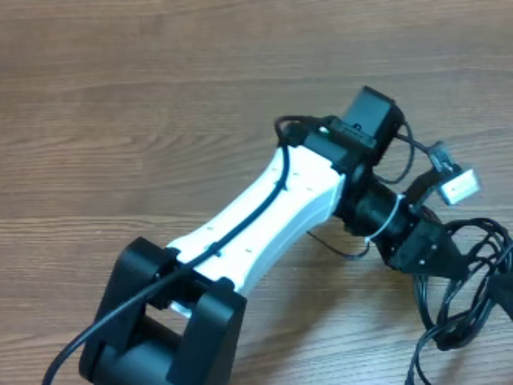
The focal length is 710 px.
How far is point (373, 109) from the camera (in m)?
0.700
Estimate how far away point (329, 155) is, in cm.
61.3
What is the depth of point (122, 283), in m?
0.479
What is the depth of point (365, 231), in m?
0.725
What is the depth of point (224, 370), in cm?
51.2
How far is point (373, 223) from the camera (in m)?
0.717
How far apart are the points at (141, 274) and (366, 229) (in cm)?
29.7
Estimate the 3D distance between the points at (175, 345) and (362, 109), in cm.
31.3
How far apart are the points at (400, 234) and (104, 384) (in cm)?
33.5
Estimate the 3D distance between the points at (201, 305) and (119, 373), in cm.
8.6
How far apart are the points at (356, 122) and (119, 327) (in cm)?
32.0
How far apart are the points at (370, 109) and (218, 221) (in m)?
0.240
